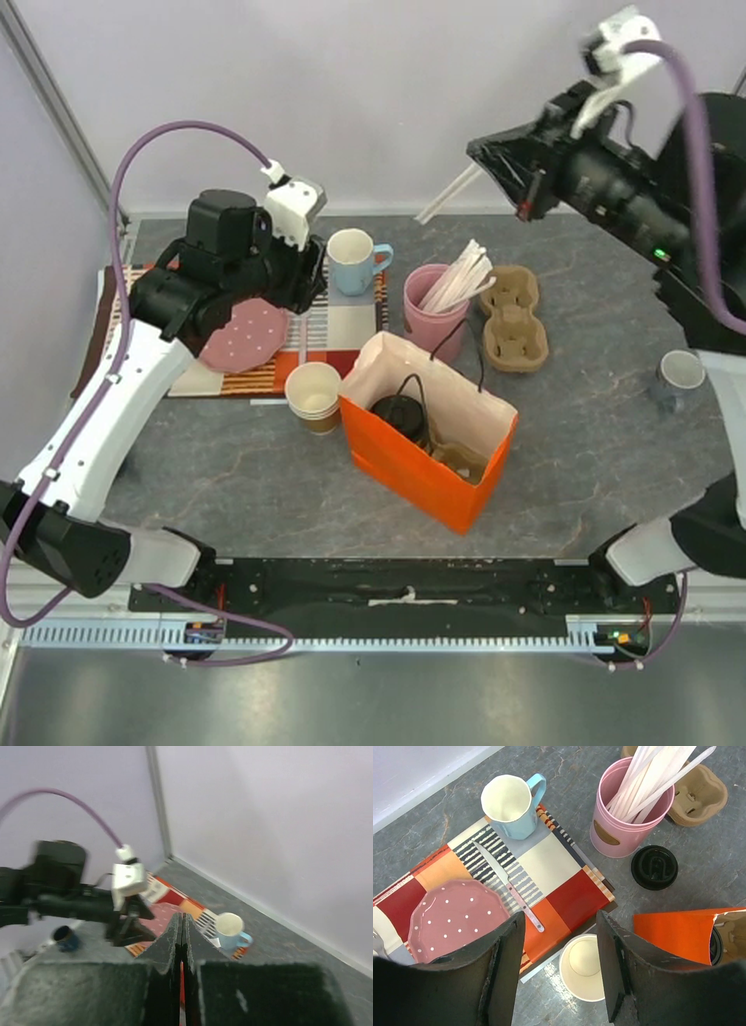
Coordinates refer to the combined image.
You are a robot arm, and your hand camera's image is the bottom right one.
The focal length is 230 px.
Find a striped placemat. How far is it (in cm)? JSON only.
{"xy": [565, 886], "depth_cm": 44.9}
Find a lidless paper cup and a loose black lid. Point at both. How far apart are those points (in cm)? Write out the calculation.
Lidless paper cup: at (590, 968), depth ~ 39.6 cm
Loose black lid: at (654, 866), depth ~ 43.4 cm
Offset across the image ~ 22.0 cm
Depth offset = 43.4 - 39.6 = 3.8 cm
Straight-line distance = sqrt(offset across the image**2 + depth offset**2) = sqrt(22.0**2 + 3.8**2) = 22.3 cm
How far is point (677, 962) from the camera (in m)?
0.070
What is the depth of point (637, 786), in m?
0.337
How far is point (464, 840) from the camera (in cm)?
47.0
